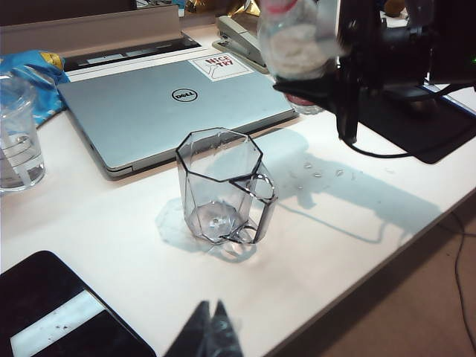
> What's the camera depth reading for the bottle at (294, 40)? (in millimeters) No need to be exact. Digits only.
311
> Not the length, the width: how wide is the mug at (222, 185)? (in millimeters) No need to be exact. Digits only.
88
